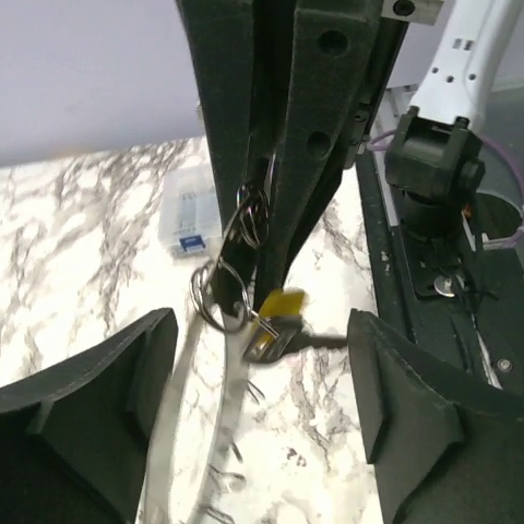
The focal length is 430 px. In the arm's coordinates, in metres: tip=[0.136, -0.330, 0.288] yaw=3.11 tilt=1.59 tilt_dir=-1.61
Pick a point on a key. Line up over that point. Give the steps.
Key: at (283, 305)
Where the gripper would land: (339, 501)
Offset right in the image ~ 0.004 m
Offset up in the image ~ 0.020 m
Image right, in the arm's axes = (cos(yaw), sin(yaw)) = (cos(3.11), sin(3.11)) = (-1.000, 0.032)
Image up, in the arm's axes = (-sin(yaw), cos(yaw)) = (-0.032, -1.000)
Move = offset right * image right + offset up * image up = 0.004 * (-1.000, 0.032) + 0.020 * (-0.032, -1.000) = (-0.005, -0.020) m
Target = tip + move = (0.136, -0.330) + (-0.005, -0.020) = (0.131, -0.350) m
Length of the move = sqrt((-0.005)**2 + (-0.020)**2) = 0.021 m
Lined up before moving (within 0.02 m)? 0.021 >= 0.02, so no
